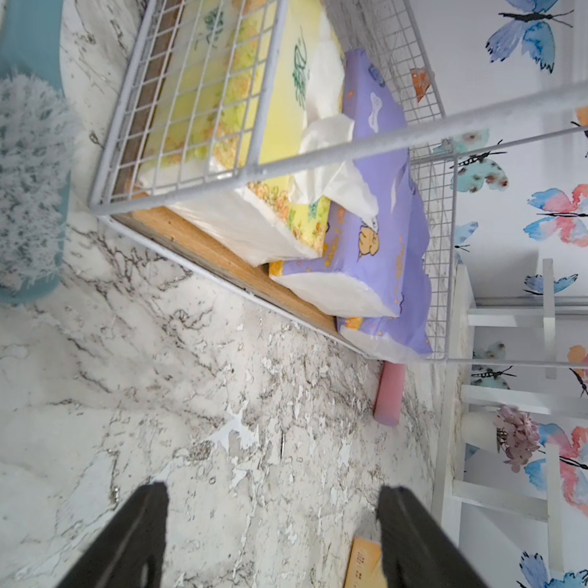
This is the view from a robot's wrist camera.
1. 10cm forward along the gripper axis — would that still leave it short of the teal brush?
No.
2. Is the gripper going to be short of the purple pack at (351,283) even after moving 8cm in the direction it points?
Yes.
3. In its own camera frame, must the tool tip rise or drop to point straight at the teal brush?
up
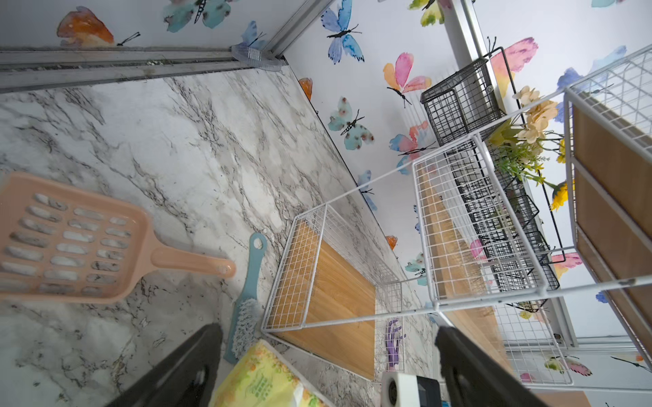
4. 5cm forward along the gripper axis — would that still leave it short of the peach slotted scoop?
Yes.
5. Is the gripper going to be short of the teal brush even after moving 9cm in the direction it points?
Yes.
